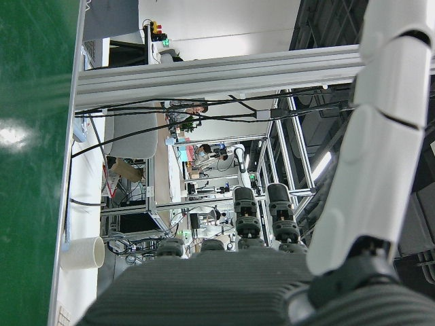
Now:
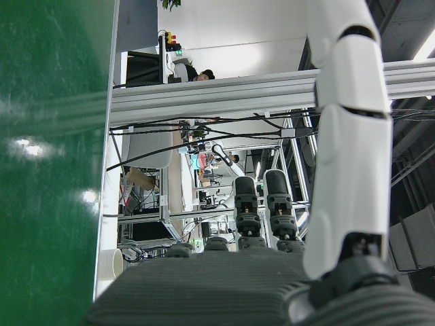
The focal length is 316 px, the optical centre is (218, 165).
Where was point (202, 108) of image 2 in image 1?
[175, 89]
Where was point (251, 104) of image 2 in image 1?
[226, 86]
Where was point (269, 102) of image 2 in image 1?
[245, 84]
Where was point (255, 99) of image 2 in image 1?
[231, 80]
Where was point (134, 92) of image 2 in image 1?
[106, 73]
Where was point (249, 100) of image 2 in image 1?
[223, 81]
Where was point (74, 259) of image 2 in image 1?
[30, 229]
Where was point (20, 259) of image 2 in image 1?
out of view
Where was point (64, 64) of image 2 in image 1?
[18, 33]
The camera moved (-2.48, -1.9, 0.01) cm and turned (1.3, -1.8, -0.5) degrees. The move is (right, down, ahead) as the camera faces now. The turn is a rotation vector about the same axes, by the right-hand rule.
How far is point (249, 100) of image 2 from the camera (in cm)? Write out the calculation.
Match in image 1: (223, 81)
Lens distortion: small
With the camera's turn undone = (223, 81) rotated by (-1.3, 1.8, 0.5) degrees = (234, 89)
Parallax in x = 234 - 249 = -15 px
Pixels from centre = 234 - 218 = 16 px
Depth = (focal length * move right - pixels from centre * move ahead) / parallax = (316 * (-2.48) - 16 * 0.01) / (-15) = (-783.68 - 0.16) / (-15) = -783.84 / (-15) = 52.3 cm
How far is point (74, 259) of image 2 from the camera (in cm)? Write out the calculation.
Match in image 1: (30, 229)
Lens distortion: small
With the camera's turn undone = (30, 229) rotated by (-1.3, 1.8, 0.5) degrees = (42, 234)
Parallax in x = 42 - 74 = -32 px
Pixels from centre = 42 - 218 = -176 px
Depth = (focal length * move right - pixels from centre * move ahead) / parallax = (316 * (-2.48) - (-176) * 0.01) / (-32) = (-783.68 - (-1.76)) / (-32) = -781.92 / (-32) = 24.4 cm
